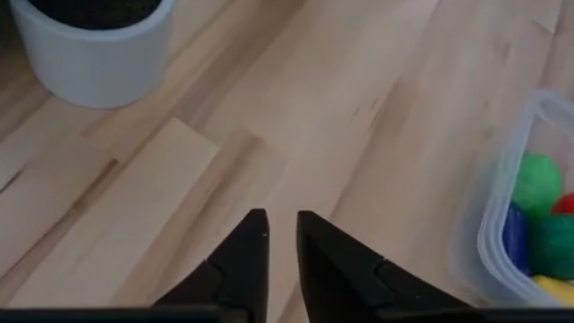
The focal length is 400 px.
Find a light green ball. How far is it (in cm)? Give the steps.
Pixel: (539, 190)
Endpoints: (531, 218), (547, 157)
Size in pixels = √((547 - 531)² + (218 - 157)²) = 63 px
True size ≈ 4.9 cm
Distance = focal length · true size / size in pixels = 400 · 4.9 / 63 = 31.1 cm
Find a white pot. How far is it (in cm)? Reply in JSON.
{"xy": [99, 67], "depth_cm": 23.0}
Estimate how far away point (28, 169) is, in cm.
24.4
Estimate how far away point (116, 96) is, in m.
0.262
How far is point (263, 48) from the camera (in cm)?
33.1
